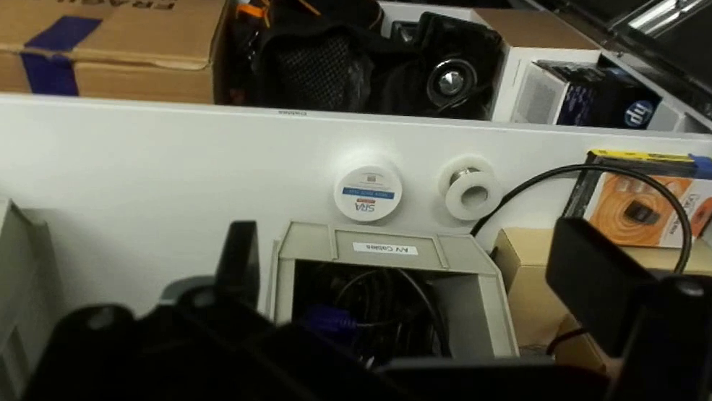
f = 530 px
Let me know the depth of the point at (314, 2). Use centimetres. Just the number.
87.7

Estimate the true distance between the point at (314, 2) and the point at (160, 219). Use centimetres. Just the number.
47.9

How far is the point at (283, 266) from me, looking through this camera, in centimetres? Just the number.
49.9

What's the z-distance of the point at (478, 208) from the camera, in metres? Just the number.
0.596

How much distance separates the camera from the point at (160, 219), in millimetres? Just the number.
578

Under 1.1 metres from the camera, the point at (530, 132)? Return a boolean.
true

